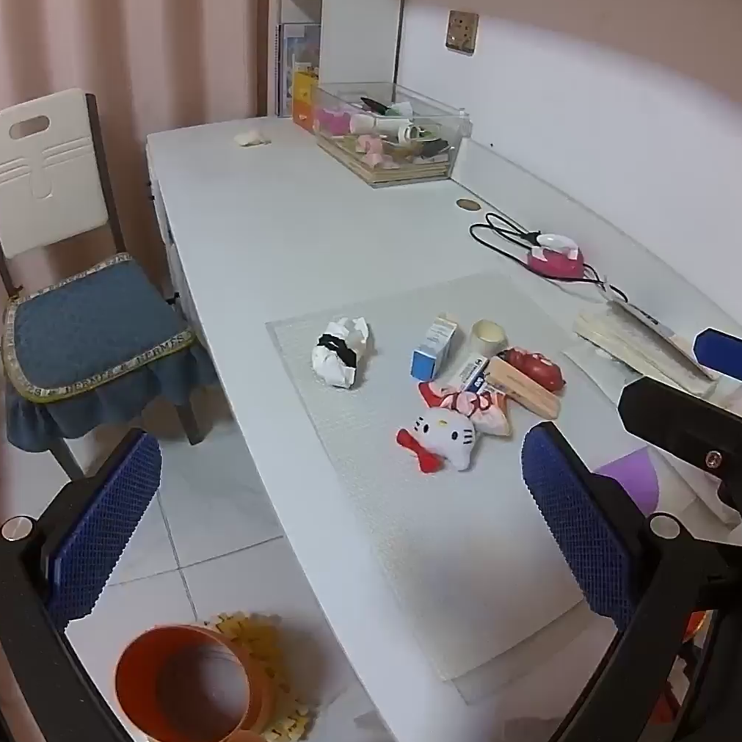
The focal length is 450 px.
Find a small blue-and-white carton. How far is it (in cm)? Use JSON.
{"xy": [434, 350], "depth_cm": 42.5}
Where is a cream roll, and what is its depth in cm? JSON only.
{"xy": [489, 335], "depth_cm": 46.6}
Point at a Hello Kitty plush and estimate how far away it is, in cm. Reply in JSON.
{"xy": [443, 438], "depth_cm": 35.1}
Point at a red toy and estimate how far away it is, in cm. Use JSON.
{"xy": [537, 368], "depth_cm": 42.1}
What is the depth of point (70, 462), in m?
0.890
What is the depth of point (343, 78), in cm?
89.8
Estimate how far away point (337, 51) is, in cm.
85.2
